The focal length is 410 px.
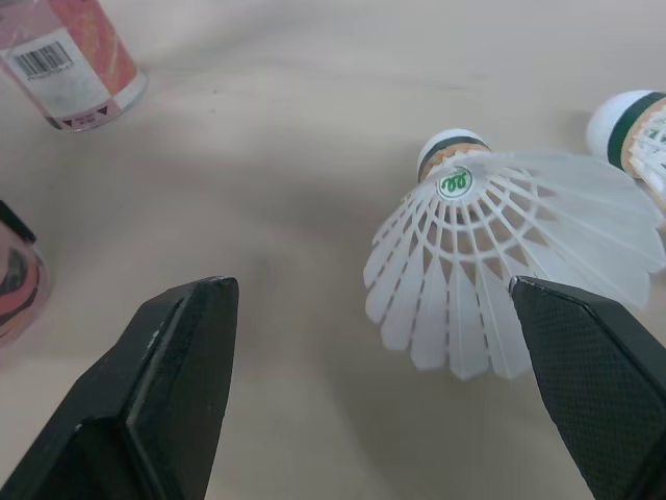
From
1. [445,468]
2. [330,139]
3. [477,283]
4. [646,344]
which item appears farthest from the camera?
[330,139]

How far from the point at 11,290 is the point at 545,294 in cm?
18.1

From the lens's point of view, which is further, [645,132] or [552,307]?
[645,132]

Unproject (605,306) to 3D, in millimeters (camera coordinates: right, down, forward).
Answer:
(49, 10, 73)

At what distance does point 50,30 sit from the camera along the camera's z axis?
216mm

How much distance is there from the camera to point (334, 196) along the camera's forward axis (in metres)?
0.16

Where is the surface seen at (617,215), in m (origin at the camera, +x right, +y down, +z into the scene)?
(0.086, -0.012, 0.123)

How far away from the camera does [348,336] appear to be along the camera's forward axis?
123 mm

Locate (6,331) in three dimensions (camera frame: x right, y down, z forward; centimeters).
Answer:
(-12.3, 2.9, 15.1)

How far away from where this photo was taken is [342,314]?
0.13m

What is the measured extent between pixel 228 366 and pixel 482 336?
0.07 metres

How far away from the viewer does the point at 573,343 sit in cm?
7.4

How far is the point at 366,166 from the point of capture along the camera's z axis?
16.9cm

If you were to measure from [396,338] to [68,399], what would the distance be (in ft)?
0.28

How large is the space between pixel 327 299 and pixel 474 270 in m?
0.05

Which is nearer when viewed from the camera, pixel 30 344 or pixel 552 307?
pixel 552 307

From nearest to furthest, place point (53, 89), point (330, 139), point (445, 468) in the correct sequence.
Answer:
point (445, 468)
point (330, 139)
point (53, 89)

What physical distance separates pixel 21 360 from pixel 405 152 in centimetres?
16.7

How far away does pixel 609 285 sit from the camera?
0.12m

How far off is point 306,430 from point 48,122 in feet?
0.93

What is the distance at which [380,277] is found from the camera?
0.14 m

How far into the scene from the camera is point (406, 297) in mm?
125

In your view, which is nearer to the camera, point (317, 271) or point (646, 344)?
point (646, 344)
